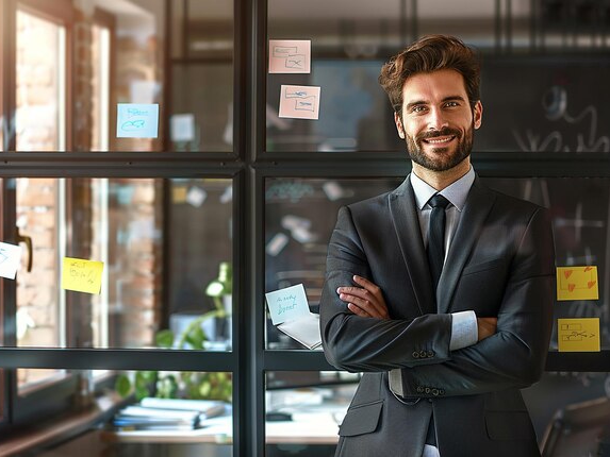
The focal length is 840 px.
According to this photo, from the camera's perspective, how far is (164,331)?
5396 mm

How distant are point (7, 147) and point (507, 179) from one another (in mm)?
1642

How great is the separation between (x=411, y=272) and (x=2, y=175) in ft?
4.64

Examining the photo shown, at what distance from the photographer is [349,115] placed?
564cm

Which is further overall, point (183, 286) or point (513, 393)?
point (183, 286)

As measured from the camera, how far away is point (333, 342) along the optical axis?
1.97 metres

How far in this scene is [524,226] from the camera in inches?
78.0

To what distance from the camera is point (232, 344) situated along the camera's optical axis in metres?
2.59

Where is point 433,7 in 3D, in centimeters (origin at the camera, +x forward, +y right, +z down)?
(283, 43, -74)

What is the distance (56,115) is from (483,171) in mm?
2879

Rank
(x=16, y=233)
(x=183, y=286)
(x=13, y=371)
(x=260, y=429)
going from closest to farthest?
(x=260, y=429)
(x=16, y=233)
(x=13, y=371)
(x=183, y=286)

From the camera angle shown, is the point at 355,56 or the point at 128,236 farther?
the point at 128,236

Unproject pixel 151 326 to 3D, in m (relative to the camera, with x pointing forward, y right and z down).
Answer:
(5.51, -1.01, 0.65)

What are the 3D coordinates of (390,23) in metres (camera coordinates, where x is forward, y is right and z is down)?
(2.88, 0.29, -0.70)

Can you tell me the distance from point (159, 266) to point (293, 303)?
127 inches

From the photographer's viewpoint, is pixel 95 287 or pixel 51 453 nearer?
pixel 95 287

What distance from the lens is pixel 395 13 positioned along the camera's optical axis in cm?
286

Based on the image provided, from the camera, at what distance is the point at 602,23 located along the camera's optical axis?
9.53 feet

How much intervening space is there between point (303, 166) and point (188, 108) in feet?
11.9

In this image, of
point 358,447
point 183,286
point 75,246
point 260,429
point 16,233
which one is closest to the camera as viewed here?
point 358,447

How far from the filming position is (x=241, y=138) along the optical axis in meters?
2.60

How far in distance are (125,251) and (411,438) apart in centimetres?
387

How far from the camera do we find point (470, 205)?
80.0 inches
